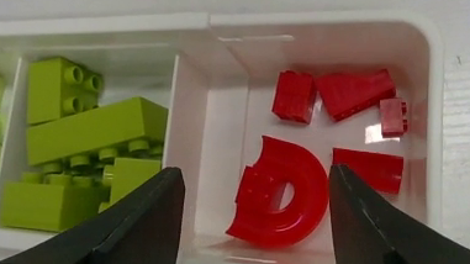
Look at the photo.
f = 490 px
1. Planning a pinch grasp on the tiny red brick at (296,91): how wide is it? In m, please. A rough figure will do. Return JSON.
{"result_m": 0.02}
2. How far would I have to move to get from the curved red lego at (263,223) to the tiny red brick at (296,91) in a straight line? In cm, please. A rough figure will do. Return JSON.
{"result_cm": 6}
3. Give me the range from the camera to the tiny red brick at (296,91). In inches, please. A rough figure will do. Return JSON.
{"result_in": 9}
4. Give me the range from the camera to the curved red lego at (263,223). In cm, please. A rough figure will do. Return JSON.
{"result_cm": 21}
